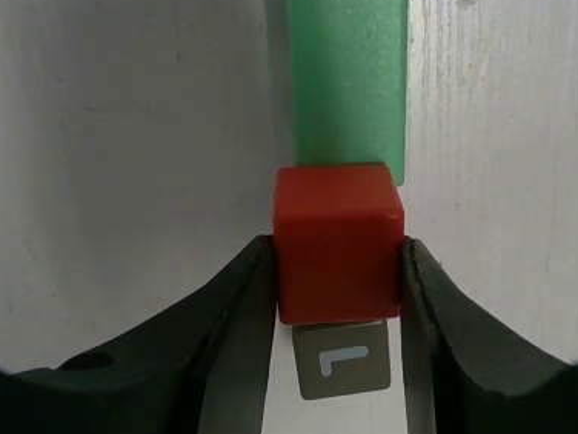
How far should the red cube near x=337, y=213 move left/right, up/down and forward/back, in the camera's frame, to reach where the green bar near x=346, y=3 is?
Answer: right by 0.2 cm, up by 5.0 cm and forward by 1.0 cm
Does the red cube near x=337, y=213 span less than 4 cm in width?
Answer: yep
